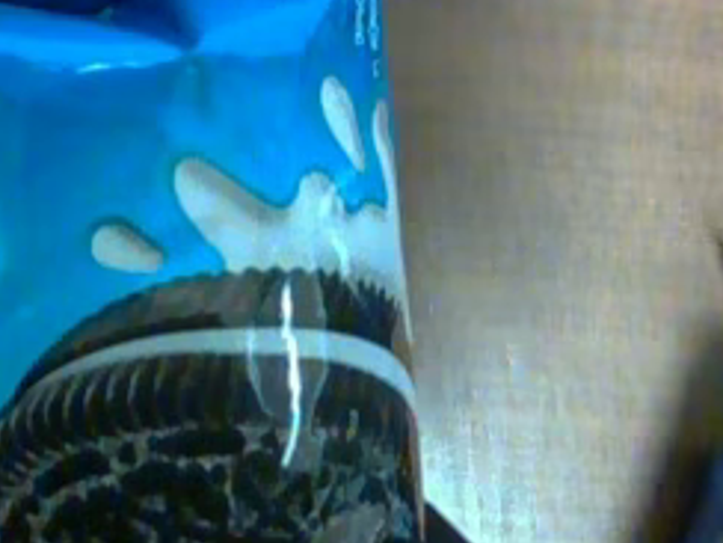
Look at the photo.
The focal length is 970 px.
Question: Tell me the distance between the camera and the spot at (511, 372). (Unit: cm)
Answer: roughly 11.2 centimeters

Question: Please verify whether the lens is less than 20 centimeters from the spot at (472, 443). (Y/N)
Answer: Y

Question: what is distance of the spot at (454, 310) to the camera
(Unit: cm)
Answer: roughly 10.9 centimeters

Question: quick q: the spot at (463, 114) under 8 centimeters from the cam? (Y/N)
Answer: N

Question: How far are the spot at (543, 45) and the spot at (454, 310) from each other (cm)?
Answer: roughly 2.9 centimeters

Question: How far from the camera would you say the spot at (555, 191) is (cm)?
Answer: roughly 10.7 centimeters

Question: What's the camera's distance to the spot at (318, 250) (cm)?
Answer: roughly 6.2 centimeters

